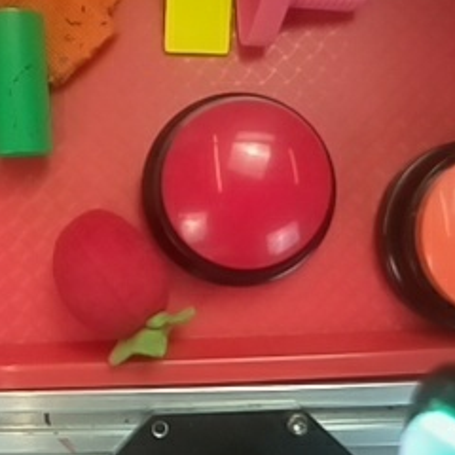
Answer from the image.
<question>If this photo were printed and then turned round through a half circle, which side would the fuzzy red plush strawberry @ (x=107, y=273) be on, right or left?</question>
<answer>Right.</answer>
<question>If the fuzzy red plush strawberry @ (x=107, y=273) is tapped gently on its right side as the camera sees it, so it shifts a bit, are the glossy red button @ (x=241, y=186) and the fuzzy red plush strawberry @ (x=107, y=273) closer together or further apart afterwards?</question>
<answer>Further apart.</answer>
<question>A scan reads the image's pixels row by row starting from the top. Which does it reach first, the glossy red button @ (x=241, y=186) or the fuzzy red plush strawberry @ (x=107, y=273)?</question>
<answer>The glossy red button.</answer>
